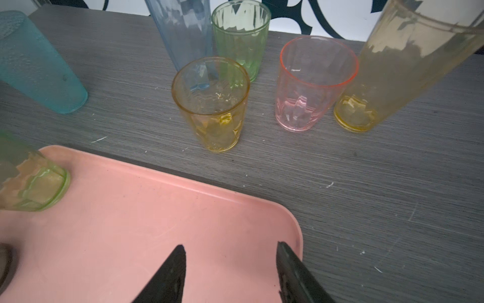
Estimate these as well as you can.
Input: If the image were cropped to keep only x < width / 2, would the short pink tumbler be cut out?
Output: yes
Input: Moving the short pink tumbler the least distance sideways to touch a side border, which border, right or left, would it touch?
Output: right
Input: Nudging the salmon-pink tray at (94, 245) so it sits further from the image's vertical centre line means moving it which way, left or right?
Output: left
